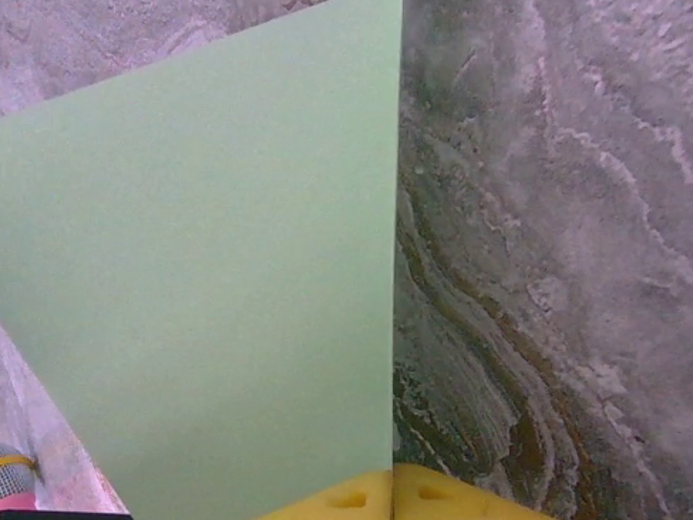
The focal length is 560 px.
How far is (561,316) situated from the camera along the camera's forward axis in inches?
3.39

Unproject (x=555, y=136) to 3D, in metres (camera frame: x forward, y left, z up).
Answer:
(0.084, -0.032, 0.019)

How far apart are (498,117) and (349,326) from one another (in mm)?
42

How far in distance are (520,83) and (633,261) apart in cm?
3.3

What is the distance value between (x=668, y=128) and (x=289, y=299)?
60mm

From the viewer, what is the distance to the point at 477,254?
9.7 cm

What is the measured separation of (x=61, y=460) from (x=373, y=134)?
322mm

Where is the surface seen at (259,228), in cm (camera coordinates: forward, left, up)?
(9.0, 1.4, 0.5)

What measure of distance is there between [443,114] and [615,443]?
0.062 meters

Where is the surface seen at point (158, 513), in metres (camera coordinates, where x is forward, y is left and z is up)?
(0.095, 0.032, -0.043)

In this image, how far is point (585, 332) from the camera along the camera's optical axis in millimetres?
83

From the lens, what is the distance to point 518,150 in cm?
8.9

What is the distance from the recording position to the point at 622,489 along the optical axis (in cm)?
8.1

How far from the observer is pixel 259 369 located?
9.0 centimetres

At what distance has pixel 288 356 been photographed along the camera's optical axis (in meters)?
0.090

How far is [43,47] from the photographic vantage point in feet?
0.872

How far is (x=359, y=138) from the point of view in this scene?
91 millimetres
